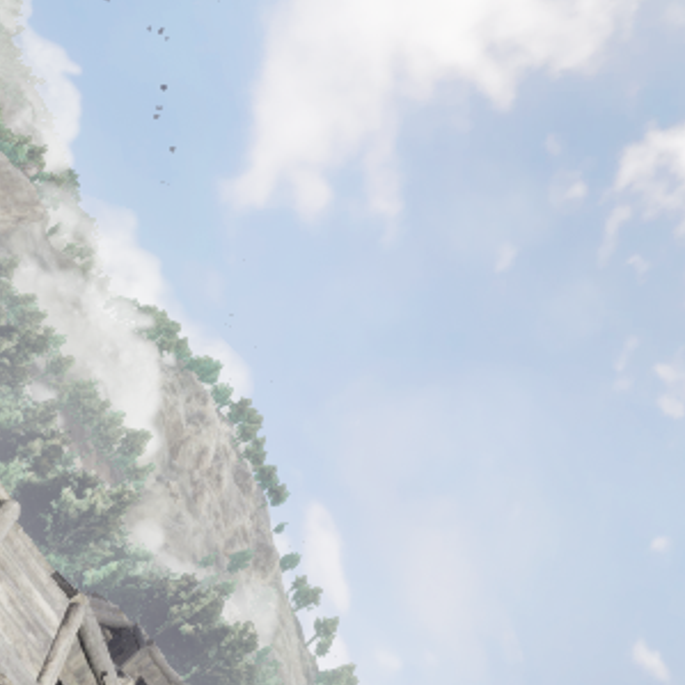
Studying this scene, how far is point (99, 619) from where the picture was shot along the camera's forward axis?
117 feet

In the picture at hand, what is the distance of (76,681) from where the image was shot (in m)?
16.2

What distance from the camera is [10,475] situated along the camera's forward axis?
86.4m

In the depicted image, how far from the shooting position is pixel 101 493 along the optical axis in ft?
251

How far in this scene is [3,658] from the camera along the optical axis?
13310mm

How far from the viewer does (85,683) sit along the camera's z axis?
1634 centimetres
